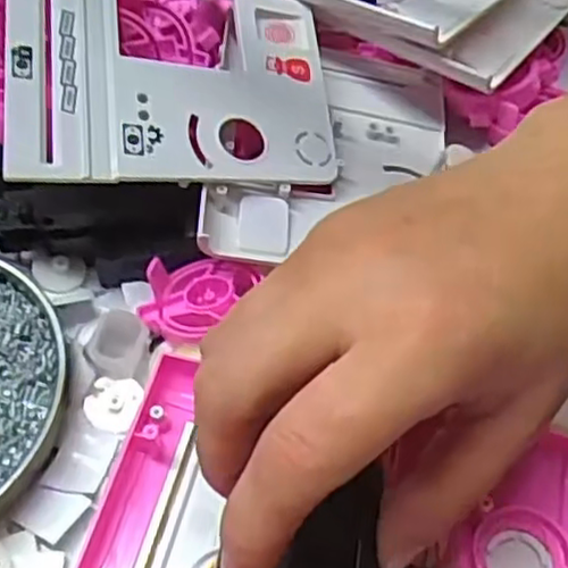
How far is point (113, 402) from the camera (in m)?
0.309
